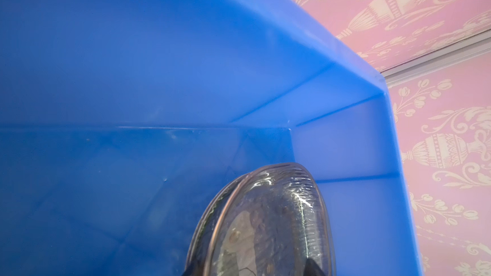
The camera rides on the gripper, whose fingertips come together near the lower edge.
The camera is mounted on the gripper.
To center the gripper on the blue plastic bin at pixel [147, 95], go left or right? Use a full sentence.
The side of the gripper that the blue plastic bin is on is the left.

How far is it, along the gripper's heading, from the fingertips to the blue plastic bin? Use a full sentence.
The fingertips would come level with the blue plastic bin after a forward move of 0.8 inches.

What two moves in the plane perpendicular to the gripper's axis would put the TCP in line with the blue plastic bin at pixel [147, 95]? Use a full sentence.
The alignment correction needed for the blue plastic bin at pixel [147, 95] in the end effector's frame is 1.7 inches to the left and 2.9 inches up.

